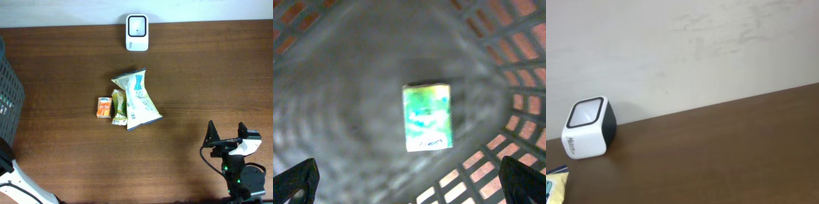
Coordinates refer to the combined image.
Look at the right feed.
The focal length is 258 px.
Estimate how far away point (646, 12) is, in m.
0.532
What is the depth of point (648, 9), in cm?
52.9
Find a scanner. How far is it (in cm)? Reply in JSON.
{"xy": [588, 129], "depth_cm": 51.1}
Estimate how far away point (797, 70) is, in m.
0.592
